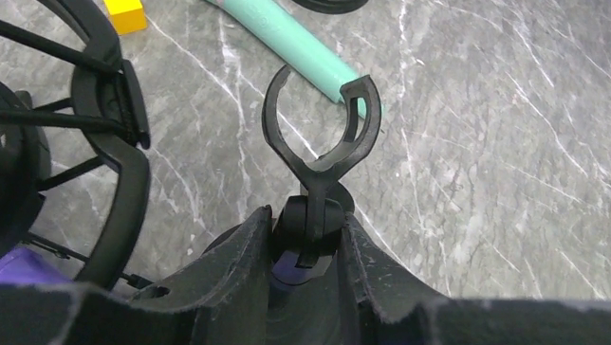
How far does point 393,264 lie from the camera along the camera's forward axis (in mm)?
94

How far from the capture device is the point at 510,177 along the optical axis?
1.227 feet

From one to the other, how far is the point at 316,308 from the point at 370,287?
217 millimetres

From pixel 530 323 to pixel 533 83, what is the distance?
467mm

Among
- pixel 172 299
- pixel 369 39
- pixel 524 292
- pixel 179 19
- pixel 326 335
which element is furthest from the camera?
pixel 369 39

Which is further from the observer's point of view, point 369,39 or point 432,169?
point 369,39

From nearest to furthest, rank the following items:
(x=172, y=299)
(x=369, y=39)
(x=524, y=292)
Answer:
1. (x=172, y=299)
2. (x=524, y=292)
3. (x=369, y=39)

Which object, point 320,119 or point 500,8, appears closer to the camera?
point 320,119

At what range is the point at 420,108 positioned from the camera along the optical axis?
1.260ft

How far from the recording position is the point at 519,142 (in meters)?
0.39

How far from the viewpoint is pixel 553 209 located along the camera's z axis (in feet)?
1.21

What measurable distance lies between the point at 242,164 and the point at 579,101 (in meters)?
0.37

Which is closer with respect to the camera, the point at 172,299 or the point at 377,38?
the point at 172,299

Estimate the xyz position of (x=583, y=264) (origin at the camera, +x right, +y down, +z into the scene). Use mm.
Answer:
(250, 83, 355)

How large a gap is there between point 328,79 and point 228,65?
89 mm

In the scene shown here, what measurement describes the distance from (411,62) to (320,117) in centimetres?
12.0

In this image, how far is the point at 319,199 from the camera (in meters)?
0.13

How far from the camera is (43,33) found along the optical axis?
33.9 cm

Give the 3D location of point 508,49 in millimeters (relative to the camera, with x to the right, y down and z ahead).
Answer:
(223, -135, 437)

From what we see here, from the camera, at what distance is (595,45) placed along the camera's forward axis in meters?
0.47

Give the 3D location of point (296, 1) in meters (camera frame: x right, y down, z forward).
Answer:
(-0.008, -0.168, 0.400)

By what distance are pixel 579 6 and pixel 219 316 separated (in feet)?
1.97

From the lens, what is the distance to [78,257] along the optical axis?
26.8 cm
